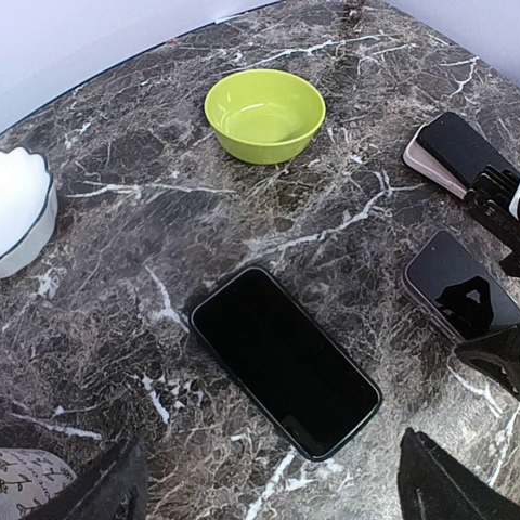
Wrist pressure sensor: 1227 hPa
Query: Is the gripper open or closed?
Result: It's open.
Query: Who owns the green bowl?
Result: The photo can't show who owns it.
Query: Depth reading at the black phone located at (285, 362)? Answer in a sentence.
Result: The camera is 0.266 m from the black phone located at (285, 362).
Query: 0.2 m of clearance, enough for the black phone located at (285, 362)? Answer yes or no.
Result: yes
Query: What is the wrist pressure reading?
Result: 1227 hPa
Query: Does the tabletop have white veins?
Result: Yes, it does.
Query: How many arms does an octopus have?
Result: Eight arms
